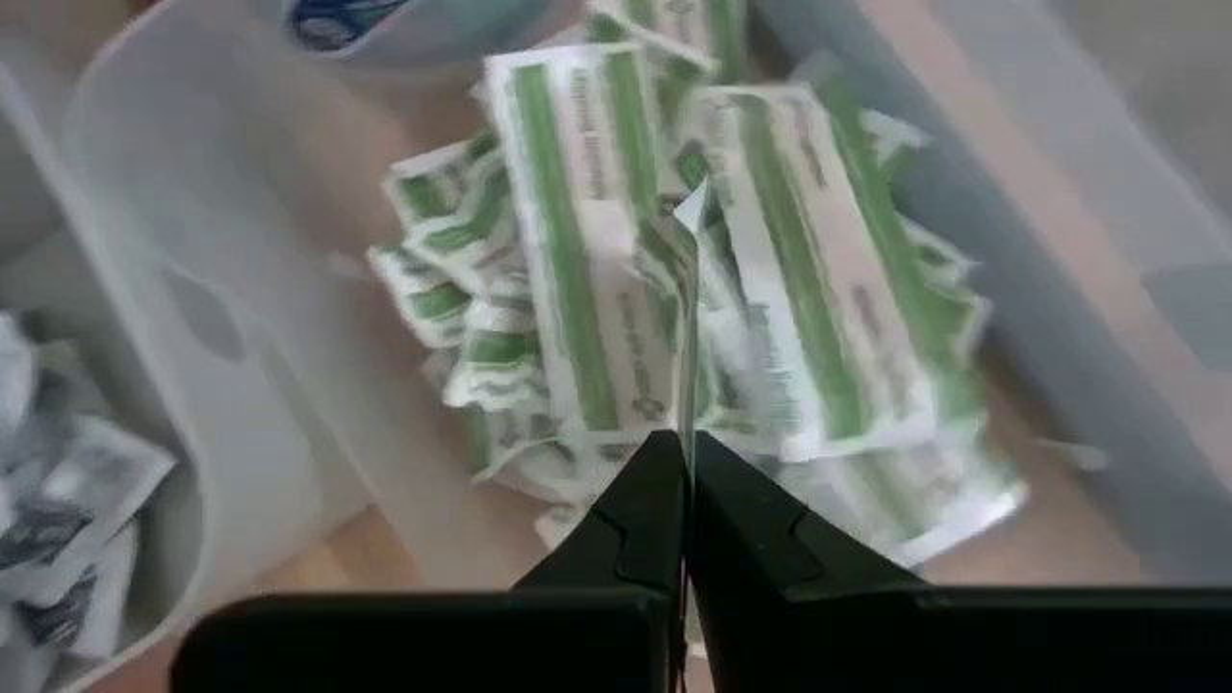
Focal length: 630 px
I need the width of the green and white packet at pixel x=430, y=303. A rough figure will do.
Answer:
13 mm
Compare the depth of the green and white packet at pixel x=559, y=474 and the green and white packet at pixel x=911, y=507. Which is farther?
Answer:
the green and white packet at pixel x=559, y=474
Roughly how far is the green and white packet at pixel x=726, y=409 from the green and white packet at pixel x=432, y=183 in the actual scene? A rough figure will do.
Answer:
94 mm
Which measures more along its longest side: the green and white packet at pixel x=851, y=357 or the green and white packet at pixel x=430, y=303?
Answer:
the green and white packet at pixel x=851, y=357
